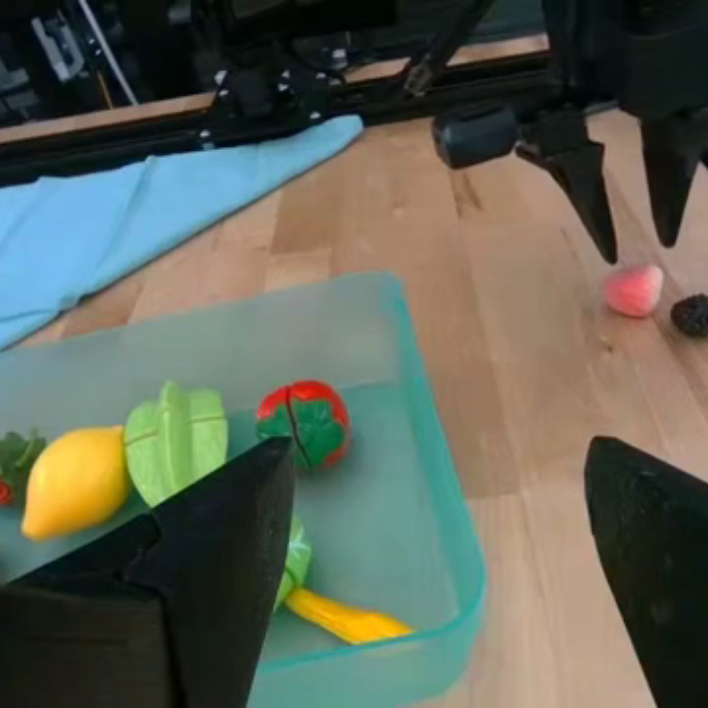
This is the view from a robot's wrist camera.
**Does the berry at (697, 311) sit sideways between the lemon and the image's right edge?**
yes

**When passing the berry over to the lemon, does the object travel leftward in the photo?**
yes

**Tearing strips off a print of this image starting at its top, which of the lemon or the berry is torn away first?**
the berry

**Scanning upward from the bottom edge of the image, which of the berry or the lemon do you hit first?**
the lemon

